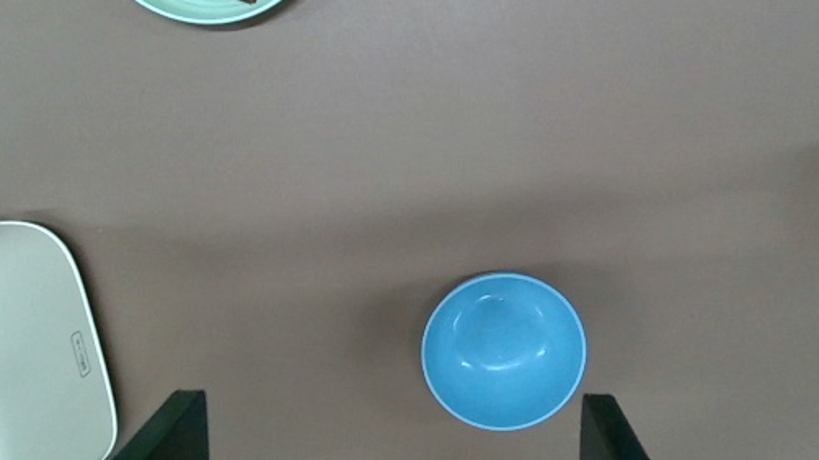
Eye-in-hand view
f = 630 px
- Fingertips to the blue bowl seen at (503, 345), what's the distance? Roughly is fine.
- The straight-line distance between the gripper tips and the blue bowl seen at (503, 345) is 16 in.
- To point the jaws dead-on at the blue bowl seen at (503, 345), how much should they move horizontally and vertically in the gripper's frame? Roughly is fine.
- The sideways and vertical offset from the gripper's axis to the blue bowl seen at (503, 345) is 3 in to the right and 5 in down.
